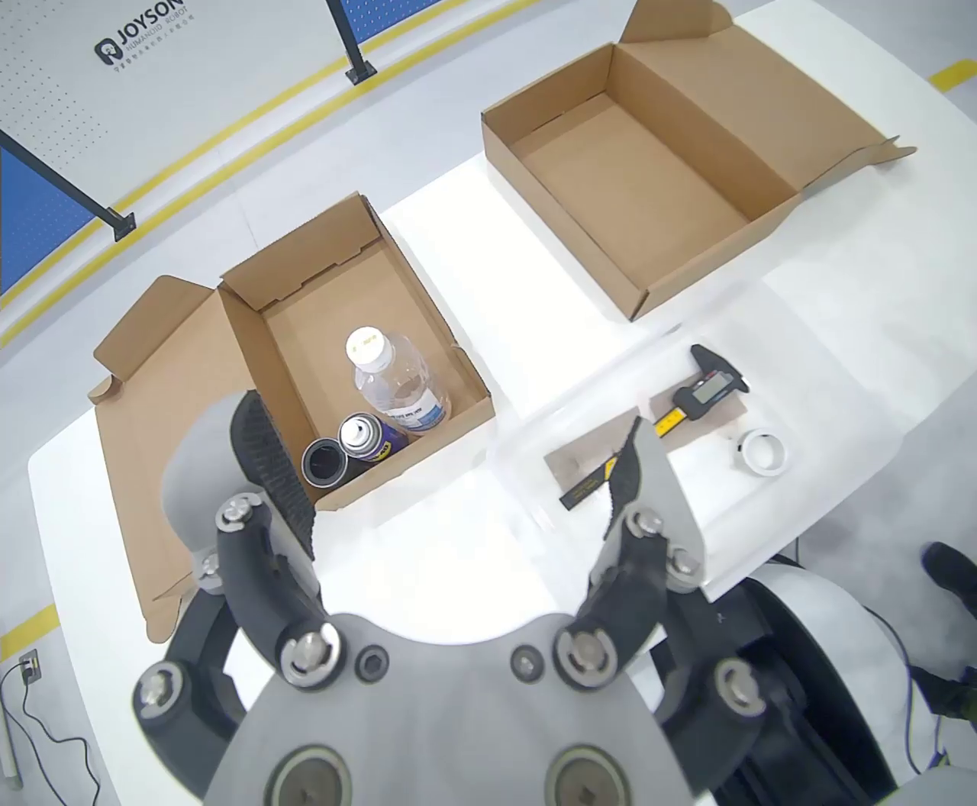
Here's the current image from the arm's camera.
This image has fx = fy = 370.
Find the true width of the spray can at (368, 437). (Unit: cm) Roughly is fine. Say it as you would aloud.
four centimetres
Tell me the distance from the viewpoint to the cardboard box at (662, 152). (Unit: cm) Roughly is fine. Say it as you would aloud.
forty-seven centimetres
